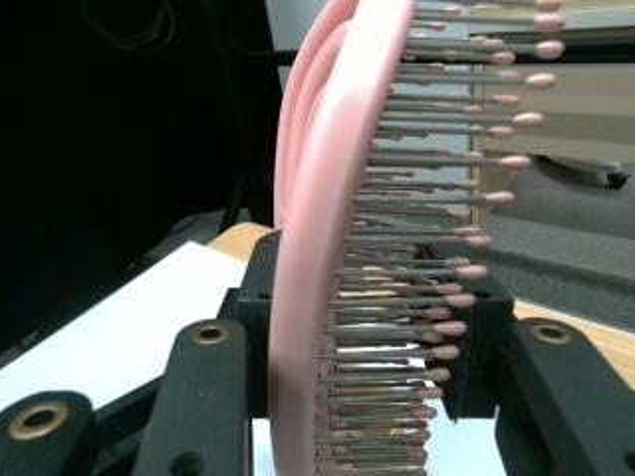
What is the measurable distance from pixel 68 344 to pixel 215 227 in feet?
4.50

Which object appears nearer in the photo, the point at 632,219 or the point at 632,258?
the point at 632,258

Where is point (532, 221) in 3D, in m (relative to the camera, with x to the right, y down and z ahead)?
(0.792, -0.062, 1.580)

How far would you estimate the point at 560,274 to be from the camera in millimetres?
1339

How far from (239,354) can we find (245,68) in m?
1.46

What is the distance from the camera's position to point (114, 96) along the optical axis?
51.61 inches

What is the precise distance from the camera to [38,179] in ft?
3.98

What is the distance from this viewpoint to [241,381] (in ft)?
0.20

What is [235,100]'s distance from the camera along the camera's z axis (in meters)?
1.43

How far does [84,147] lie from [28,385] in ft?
3.41

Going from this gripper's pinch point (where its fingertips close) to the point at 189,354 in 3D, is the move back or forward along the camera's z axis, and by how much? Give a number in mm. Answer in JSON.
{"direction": "back", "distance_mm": 45}

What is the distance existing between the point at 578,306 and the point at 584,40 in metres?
0.74

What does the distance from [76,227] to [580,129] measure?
153.2 cm

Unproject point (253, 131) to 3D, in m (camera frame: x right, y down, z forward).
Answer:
(-0.228, -0.376, 1.527)

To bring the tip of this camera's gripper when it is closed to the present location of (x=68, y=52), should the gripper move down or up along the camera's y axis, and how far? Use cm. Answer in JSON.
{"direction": "up", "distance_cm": 51.8}

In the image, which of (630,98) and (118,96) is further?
(118,96)

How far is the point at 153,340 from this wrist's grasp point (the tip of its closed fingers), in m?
0.41

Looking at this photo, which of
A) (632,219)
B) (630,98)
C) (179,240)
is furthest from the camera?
(179,240)

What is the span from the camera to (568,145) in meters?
1.25

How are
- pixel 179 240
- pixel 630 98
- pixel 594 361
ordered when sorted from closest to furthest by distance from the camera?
1. pixel 594 361
2. pixel 630 98
3. pixel 179 240

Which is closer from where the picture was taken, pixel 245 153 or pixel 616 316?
pixel 616 316

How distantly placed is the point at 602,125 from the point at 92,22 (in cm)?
144.5

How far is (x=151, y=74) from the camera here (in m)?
1.37

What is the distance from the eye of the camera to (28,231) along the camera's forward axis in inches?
48.42

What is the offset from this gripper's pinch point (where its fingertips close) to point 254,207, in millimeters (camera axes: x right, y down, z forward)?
(-250, -125, 1559)

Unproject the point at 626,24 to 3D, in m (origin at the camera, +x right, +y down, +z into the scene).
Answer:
(0.653, -0.451, 0.903)

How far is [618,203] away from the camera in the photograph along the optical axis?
5.189ft
